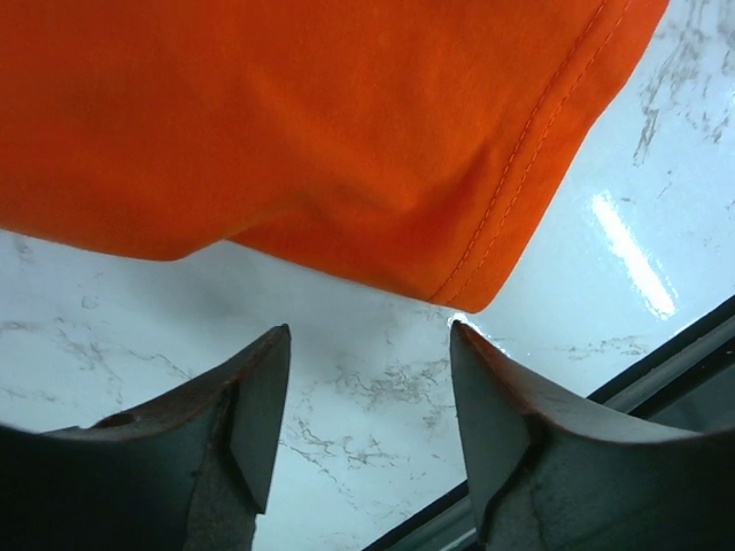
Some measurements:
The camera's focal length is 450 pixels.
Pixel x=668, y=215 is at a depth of 169 millimeters.
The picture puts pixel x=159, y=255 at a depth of 124 millimeters.
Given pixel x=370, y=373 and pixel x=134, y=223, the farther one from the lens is pixel x=370, y=373.
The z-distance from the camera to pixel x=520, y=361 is 193 millimeters.
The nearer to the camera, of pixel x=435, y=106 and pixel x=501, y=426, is pixel x=501, y=426.
